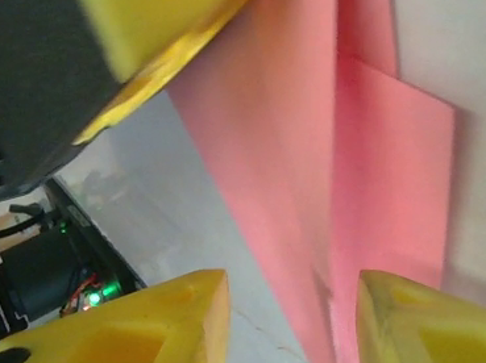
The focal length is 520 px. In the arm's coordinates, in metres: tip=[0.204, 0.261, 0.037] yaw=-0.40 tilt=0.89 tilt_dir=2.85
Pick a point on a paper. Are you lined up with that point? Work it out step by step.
Paper: at (328, 154)
Where the gripper would land, going straight down: (389, 230)
Gap right in the picture ≈ -0.019 m
Gap up in the picture ≈ 0.009 m
Picture right, in the arm's axes = (cos(yaw), sin(yaw)) = (cos(-0.40), sin(-0.40)) = (0.921, -0.389)
Picture up, in the arm's axes = (-sin(yaw), cos(yaw)) = (0.389, 0.921)
Move = gap right * picture right + gap up * picture up = -0.019 * (0.921, -0.389) + 0.009 * (0.389, 0.921) = (-0.014, 0.016) m
New position = tip + move = (0.204, 0.261) + (-0.014, 0.016) = (0.190, 0.277) m
Length of the move = sqrt((-0.014)^2 + 0.016^2) = 0.021 m
Lined up (within 0.02 m)? 0.021 >= 0.02, so no
